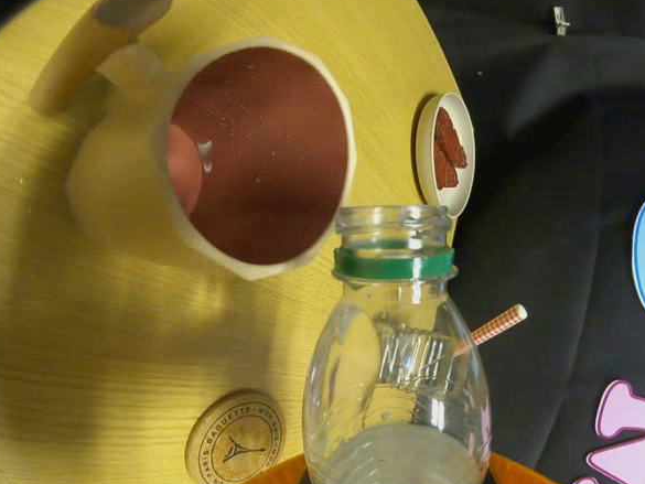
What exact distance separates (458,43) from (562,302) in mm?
790

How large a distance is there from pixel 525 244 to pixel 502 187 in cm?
14.8

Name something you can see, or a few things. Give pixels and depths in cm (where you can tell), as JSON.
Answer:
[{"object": "clear bottle", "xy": [395, 413]}, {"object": "cream cup", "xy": [215, 160]}, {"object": "round coaster", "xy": [235, 443], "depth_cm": 23.0}, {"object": "small dish", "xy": [447, 153], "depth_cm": 52.7}]

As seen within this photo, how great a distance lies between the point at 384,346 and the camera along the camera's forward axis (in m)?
0.085

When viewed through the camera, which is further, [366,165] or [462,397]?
[366,165]

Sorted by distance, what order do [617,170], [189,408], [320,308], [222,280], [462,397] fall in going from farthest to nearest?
[617,170] > [320,308] > [222,280] > [189,408] > [462,397]

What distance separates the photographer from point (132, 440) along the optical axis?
0.168 m

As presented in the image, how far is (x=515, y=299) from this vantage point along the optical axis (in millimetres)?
550

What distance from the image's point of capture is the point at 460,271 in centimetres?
62.9

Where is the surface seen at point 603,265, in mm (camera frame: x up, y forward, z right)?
(-24, 483, 474)

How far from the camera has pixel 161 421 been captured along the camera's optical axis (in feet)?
0.623

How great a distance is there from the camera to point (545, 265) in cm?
54.3

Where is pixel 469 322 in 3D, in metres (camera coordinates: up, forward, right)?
(-0.158, 0.580, 0.256)

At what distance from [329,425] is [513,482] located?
0.066 meters

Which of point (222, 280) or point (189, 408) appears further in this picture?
point (222, 280)

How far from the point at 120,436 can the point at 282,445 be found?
0.520 ft

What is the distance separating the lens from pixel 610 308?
0.449m

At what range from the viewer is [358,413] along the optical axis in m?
0.082
